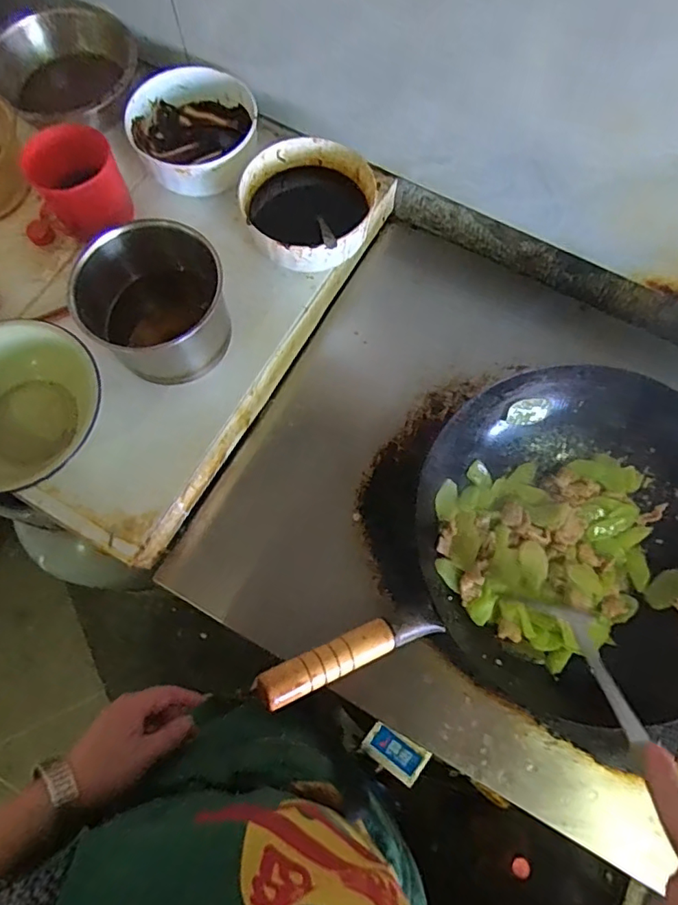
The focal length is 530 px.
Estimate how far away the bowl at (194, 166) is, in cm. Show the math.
Endpoints: (123, 124), (257, 124)
Actual size ≈ 18.1 cm
Size in the image = 257 − 123 = 134 px
Distance from the camera = focal length × actual size ÷ size in the image = 530 × 18.1 ÷ 134 = 71.6 cm
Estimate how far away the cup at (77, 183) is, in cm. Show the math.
Endpoints: (50, 126), (100, 234)
Actual size ≈ 14.7 cm
Size in the image = √((100 − 50)² + (234 − 126)²) = 119 px
Distance from the camera = focal length × actual size ÷ size in the image = 530 × 14.7 ÷ 119 = 65.5 cm
